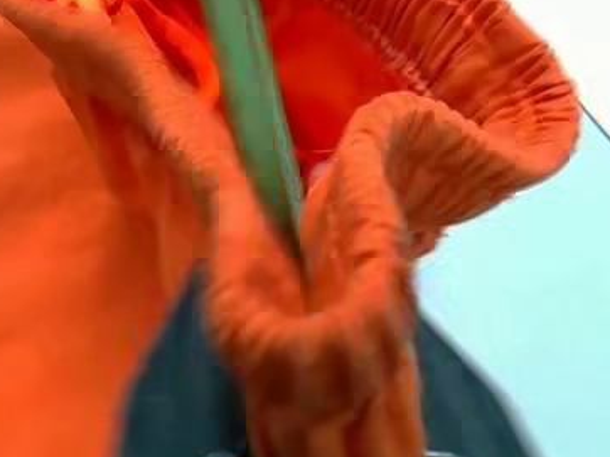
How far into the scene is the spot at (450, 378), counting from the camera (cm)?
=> 7.1
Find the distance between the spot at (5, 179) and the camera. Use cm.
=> 22.1
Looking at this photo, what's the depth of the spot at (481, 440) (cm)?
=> 6.6
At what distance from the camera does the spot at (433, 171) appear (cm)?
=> 7.4
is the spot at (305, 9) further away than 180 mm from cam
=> No.
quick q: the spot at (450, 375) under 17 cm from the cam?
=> Yes.
